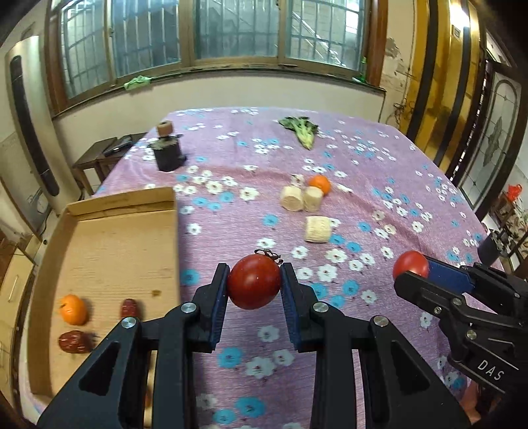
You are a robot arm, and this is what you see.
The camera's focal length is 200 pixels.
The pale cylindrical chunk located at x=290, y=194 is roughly 3 centimeters across.
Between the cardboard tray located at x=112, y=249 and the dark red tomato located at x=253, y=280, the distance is 23 centimeters.
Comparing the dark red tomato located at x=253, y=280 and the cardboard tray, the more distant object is the cardboard tray.
